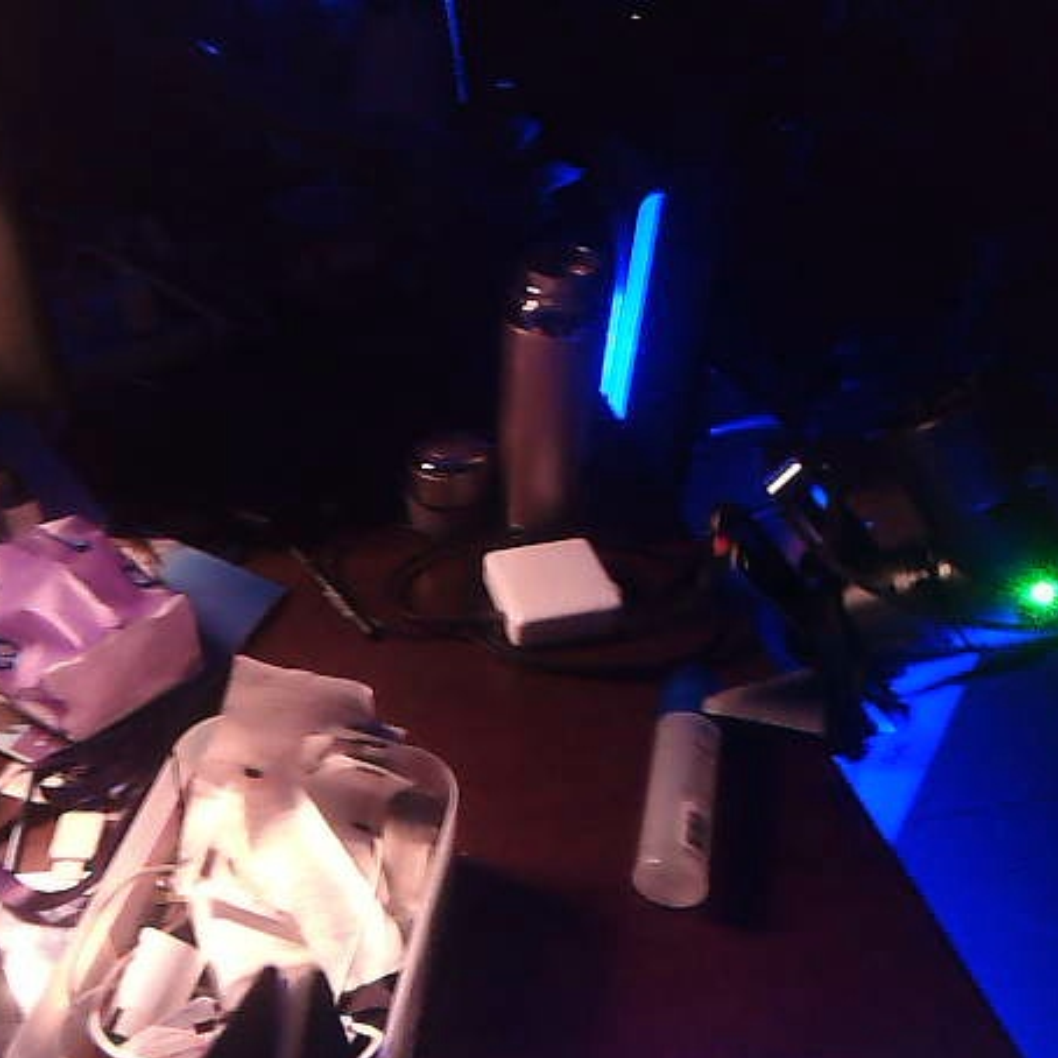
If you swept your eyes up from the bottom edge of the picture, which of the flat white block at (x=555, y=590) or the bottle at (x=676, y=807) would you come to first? The bottle.
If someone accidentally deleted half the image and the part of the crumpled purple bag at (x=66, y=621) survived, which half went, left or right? Right.
